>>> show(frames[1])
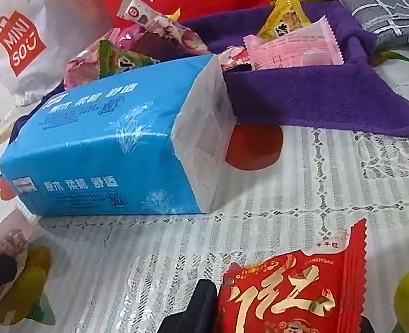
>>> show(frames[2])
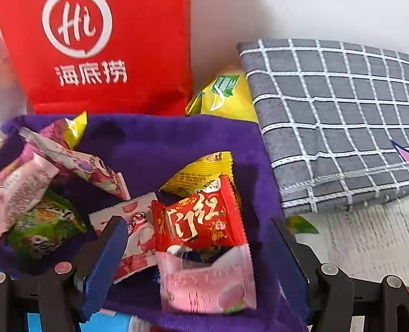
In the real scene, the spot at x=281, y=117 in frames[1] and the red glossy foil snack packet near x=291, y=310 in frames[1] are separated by 15.3 cm, point to point.
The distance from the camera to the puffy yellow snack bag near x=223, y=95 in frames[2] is 28.0 cm.
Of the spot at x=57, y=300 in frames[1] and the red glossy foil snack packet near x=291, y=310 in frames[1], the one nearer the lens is the red glossy foil snack packet near x=291, y=310 in frames[1].
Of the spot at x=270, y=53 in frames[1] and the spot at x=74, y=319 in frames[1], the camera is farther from the spot at x=270, y=53 in frames[1].
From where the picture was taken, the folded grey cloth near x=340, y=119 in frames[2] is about 26.3 cm away.
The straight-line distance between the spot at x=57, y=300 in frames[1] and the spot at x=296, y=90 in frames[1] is 19.6 cm.
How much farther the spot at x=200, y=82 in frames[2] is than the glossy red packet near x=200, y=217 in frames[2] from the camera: 19.8 cm.
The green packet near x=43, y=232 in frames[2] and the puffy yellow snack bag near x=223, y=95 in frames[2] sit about 24.2 cm from each other.
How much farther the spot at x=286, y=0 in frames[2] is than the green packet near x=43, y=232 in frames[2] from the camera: 10.2 cm.
